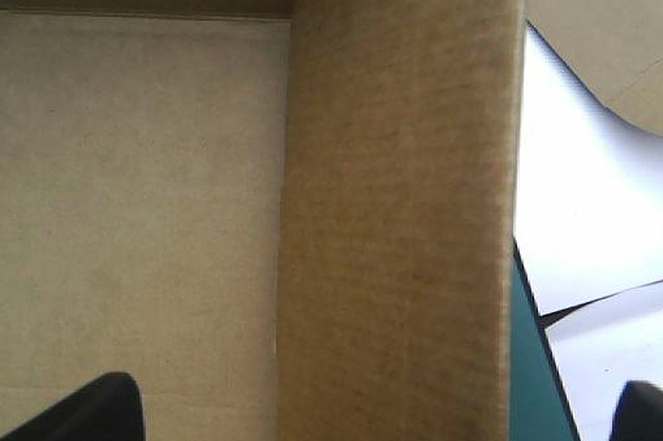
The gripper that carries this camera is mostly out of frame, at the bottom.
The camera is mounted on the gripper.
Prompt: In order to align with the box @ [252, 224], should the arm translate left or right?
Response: Confirmed: left.

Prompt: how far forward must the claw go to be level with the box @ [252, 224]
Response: Roughly 13.8 centimetres.

